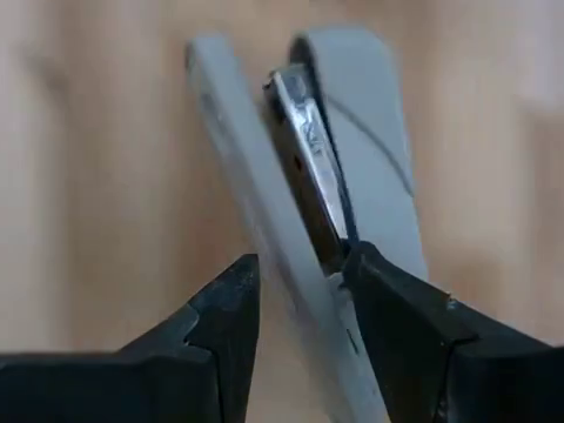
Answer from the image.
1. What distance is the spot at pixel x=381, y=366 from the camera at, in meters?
About 0.087 meters.
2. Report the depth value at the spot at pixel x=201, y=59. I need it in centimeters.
About 10.1 centimeters.
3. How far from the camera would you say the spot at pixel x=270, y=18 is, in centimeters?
About 11.1 centimeters.
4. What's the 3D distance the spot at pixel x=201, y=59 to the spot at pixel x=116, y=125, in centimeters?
About 2.9 centimeters.
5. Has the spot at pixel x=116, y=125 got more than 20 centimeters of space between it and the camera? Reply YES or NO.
NO.
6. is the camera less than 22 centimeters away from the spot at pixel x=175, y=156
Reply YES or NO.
YES.
